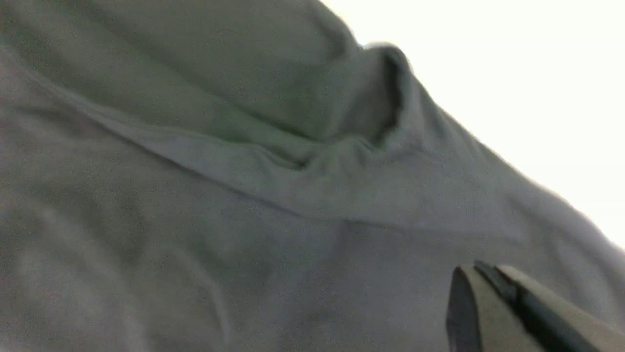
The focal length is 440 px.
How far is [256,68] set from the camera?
244 mm

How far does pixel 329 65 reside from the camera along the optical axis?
9.76 inches

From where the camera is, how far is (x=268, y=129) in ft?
0.806

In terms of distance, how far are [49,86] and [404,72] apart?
191 millimetres

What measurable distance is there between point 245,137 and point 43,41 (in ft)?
0.378

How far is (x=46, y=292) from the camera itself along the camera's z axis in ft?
0.780

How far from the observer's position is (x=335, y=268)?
0.828 ft

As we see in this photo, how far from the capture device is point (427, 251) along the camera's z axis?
257 millimetres

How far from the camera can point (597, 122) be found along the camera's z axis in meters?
0.264

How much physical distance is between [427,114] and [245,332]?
0.160m

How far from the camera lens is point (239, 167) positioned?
9.65 inches

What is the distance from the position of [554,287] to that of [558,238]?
2.9 cm

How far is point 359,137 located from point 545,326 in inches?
6.94

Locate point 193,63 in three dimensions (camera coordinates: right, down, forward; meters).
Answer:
(-0.070, -0.065, 0.241)

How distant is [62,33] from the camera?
23.3 cm

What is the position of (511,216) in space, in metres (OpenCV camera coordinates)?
(0.111, 0.019, 0.260)

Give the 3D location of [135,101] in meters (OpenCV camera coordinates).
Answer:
(-0.099, -0.044, 0.238)

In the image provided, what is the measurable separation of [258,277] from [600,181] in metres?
0.210
